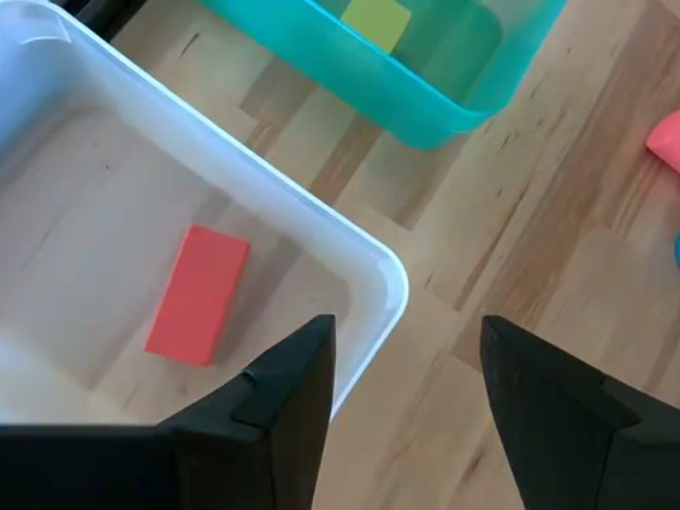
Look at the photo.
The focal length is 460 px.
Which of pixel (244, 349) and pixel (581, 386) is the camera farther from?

pixel (244, 349)

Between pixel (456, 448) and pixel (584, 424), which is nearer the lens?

pixel (584, 424)

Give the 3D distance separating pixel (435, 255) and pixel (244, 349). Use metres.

roughly 0.111 m

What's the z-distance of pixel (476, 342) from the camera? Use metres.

roughly 0.244 m

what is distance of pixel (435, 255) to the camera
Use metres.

roughly 0.249 m

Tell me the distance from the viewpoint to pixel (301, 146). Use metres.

roughly 0.247 m

